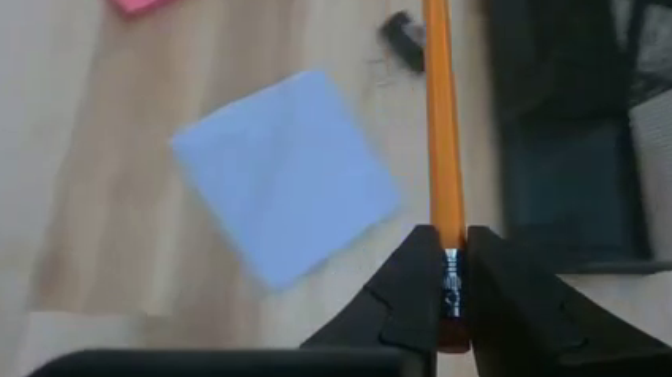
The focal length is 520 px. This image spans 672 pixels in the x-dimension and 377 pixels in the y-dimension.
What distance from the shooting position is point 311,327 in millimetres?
226

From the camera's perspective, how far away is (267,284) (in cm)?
22.2

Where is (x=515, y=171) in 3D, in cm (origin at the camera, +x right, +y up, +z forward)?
(9.7, 0.9, 26.8)

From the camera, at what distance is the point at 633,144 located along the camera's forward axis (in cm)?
30.2

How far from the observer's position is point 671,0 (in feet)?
0.745

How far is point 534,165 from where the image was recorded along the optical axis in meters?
0.277

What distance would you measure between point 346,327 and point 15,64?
0.203 meters

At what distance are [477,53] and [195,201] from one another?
0.571 feet

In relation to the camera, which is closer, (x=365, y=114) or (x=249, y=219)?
(x=249, y=219)

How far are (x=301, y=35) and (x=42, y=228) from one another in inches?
5.38

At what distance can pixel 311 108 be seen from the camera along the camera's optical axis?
0.243 meters

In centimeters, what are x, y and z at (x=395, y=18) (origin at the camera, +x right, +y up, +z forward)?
(3.1, 8.8, 26.1)

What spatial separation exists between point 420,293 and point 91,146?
17.9 centimetres

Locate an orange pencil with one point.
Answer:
[438, 75]

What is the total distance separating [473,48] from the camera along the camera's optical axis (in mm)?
286

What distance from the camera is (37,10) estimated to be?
219 mm

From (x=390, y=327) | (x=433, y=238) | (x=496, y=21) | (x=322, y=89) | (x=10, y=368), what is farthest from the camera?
(x=496, y=21)

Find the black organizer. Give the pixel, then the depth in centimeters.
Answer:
(639, 106), 29.7 centimeters

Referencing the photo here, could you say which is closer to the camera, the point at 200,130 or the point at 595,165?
the point at 200,130
